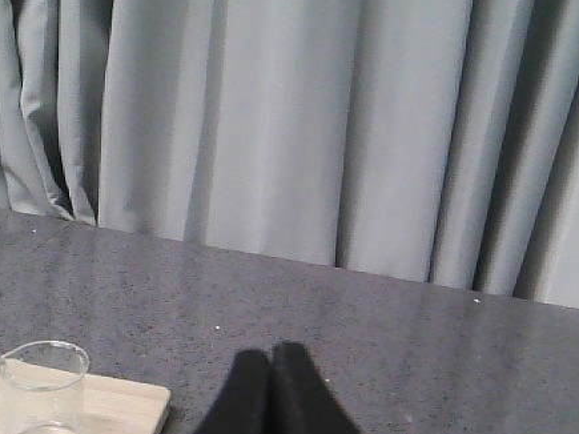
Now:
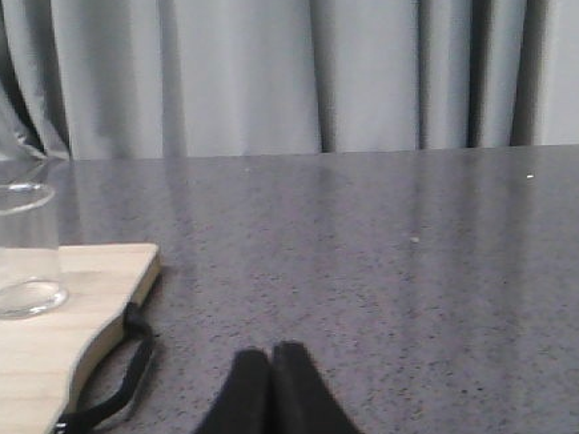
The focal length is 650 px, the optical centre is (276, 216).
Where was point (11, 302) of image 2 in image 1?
out of view
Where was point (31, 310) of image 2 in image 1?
out of view
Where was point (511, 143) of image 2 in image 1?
[514, 293]
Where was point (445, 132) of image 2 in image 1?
[454, 269]
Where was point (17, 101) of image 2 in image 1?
[56, 166]
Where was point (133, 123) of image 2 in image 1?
[161, 201]
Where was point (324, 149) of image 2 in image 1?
[337, 263]
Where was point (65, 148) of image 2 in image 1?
[93, 214]
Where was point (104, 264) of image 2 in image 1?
[119, 408]
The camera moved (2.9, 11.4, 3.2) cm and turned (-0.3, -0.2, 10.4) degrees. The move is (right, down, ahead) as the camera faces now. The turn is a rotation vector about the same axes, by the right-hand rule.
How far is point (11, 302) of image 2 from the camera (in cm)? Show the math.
Match in image 1: out of view, so can't triangulate
Depth by eye ≈ 34.9 cm
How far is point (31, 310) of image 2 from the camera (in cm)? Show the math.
Match in image 1: out of view, so can't triangulate
Depth by eye ≈ 35.1 cm
